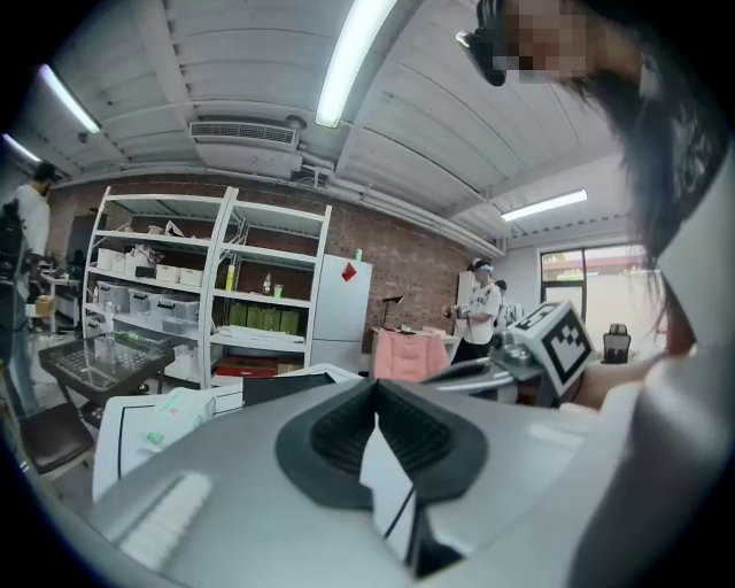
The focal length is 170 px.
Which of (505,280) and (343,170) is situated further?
(505,280)

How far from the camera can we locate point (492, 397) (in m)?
0.130

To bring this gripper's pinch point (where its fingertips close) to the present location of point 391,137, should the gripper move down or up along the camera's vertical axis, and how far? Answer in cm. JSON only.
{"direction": "up", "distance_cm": 179.3}

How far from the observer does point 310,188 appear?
2116mm

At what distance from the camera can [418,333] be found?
98.89 inches

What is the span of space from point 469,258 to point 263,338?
387.8cm

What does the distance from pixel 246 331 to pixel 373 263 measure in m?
1.859

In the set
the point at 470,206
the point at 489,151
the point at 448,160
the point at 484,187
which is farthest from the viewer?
the point at 470,206

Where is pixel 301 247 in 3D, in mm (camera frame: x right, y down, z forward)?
(-894, -606, 2145)

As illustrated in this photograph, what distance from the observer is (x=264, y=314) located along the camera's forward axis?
163.6 cm

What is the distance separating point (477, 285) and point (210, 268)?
3733 millimetres

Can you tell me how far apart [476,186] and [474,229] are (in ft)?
4.482

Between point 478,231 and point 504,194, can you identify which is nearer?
point 504,194

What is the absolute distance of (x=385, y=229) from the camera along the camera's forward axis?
264.0cm

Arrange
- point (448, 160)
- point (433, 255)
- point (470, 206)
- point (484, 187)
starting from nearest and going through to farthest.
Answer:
point (448, 160) → point (484, 187) → point (470, 206) → point (433, 255)

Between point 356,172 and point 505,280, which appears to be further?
point 505,280

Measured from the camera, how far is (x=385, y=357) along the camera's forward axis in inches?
57.87

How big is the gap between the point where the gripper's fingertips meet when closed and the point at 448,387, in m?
0.090

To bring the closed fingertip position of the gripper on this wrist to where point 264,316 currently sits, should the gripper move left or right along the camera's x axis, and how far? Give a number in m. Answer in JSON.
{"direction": "left", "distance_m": 1.099}

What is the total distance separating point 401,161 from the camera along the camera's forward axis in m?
1.887

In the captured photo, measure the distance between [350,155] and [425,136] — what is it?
3.120 ft

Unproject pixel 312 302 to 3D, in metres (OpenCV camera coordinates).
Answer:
(-0.529, 0.083, 1.568)

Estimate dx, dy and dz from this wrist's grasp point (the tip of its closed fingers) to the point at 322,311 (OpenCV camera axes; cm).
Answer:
(-47.5, 12.4, 154.9)

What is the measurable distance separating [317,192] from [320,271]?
1.375 metres

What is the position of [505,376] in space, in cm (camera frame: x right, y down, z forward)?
(13.3, 8.1, 13.5)

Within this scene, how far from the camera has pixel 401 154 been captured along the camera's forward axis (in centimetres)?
177.3

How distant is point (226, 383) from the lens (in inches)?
51.07
